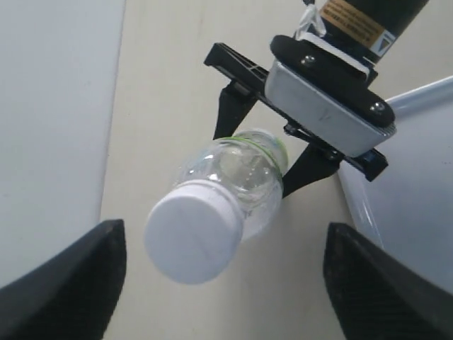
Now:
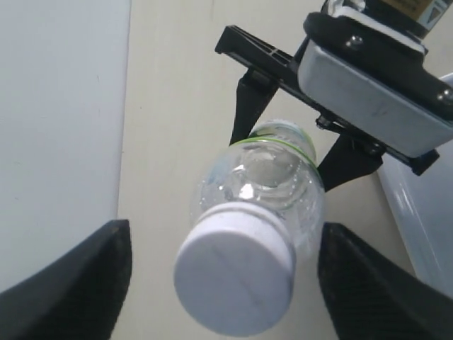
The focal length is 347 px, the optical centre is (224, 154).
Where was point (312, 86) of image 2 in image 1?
[274, 94]
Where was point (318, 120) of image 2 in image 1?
[285, 127]
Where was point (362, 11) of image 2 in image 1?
[322, 37]
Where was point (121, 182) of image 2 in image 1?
[109, 180]
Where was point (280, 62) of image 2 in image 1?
[257, 76]
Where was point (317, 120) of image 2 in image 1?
[285, 127]
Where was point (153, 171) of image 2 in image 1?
[141, 171]
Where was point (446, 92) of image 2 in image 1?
[377, 104]
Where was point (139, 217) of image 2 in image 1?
[123, 214]
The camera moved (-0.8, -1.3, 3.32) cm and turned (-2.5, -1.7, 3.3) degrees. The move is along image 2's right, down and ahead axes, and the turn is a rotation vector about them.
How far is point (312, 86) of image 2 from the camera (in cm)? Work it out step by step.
Match in image 1: (274, 94)
Lens distortion: small
Corrected for the turn = (274, 94) rotated by (2.5, 1.7, -3.3) degrees = (281, 75)
Shift in x = 281 - 312 = -31 px
Pixels from centre = 281 - 224 = 57 px
Depth = (focal length × move right - pixels from centre × move ahead) / shift = (347 × (-0.8) - 57 × 3.32) / (-31) = (-277.6 - 189.24) / (-31) = -466.84 / (-31) = 15.1 cm
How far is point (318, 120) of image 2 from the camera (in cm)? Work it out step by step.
Match in image 1: (285, 127)
Lens distortion: small
Corrected for the turn = (285, 127) rotated by (2.5, 1.7, -3.3) degrees = (294, 108)
Shift in x = 294 - 318 = -24 px
Pixels from centre = 294 - 224 = 70 px
Depth = (focal length × move right - pixels from centre × move ahead) / shift = (347 × (-0.8) - 70 × 3.32) / (-24) = (-277.6 - 232.4) / (-24) = -510 / (-24) = 21.2 cm
